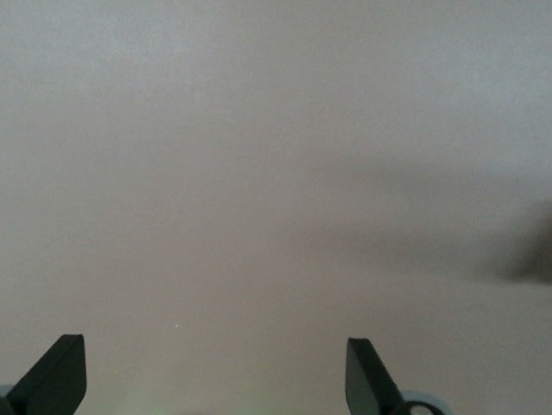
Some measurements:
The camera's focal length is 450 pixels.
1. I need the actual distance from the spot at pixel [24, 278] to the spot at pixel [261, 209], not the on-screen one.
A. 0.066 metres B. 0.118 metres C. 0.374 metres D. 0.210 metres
C.
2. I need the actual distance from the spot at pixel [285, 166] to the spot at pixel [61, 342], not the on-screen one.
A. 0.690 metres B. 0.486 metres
B.
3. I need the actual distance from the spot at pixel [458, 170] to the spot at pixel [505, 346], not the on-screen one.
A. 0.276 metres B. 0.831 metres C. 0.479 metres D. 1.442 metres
A.
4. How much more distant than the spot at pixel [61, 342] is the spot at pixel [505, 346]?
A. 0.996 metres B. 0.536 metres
B.
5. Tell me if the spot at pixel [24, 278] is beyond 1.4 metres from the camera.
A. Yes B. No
B.
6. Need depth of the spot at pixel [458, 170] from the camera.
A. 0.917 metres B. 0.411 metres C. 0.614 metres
C.
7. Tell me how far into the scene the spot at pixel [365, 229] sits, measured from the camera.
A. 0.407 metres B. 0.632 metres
B.
